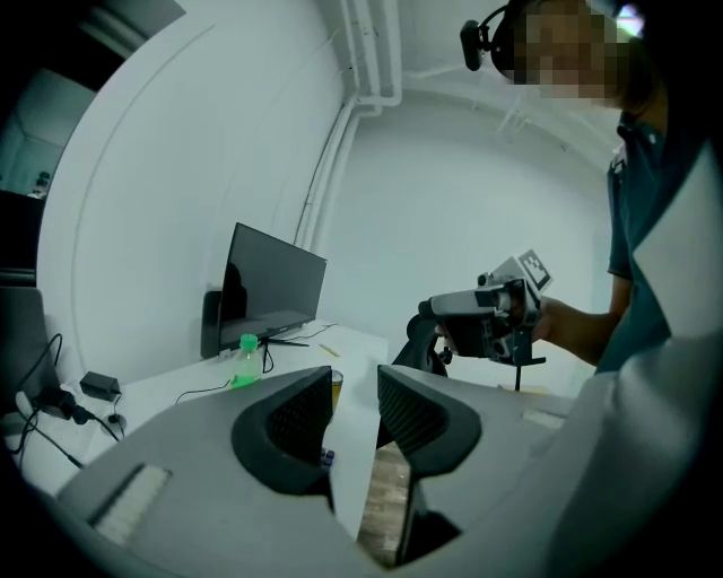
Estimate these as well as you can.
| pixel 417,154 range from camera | 1.26 m. |
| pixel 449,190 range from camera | 1.23 m. |
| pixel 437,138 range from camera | 1.24 m. |
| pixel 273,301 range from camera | 0.60 m. |
